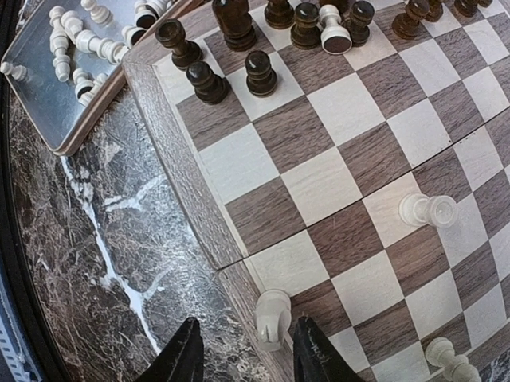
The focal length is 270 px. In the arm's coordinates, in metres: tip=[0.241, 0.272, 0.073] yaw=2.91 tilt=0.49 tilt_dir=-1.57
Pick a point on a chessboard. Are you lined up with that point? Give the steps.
Chessboard: pixel (291, 179)
Going straight down, the gripper lands at: (256, 301)
Error right in the picture ≈ 0.016 m
Error up in the picture ≈ 0.058 m
Picture right, in the arm's axes = (cos(yaw), sin(yaw)) = (cos(2.91), sin(2.91)) = (-0.973, 0.230)
Picture up, in the arm's axes = (-sin(yaw), cos(yaw)) = (-0.230, -0.973)
Move = error right * picture right + error up * picture up = 0.016 * (-0.973, 0.230) + 0.058 * (-0.230, -0.973) = (-0.029, -0.053) m
Target = tip + move = (0.241, 0.272) + (-0.029, -0.053) = (0.212, 0.219) m
Length of the move = sqrt((-0.029)^2 + (-0.053)^2) = 0.060 m
Lined up (within 0.02 m)? 0.060 >= 0.02, so no
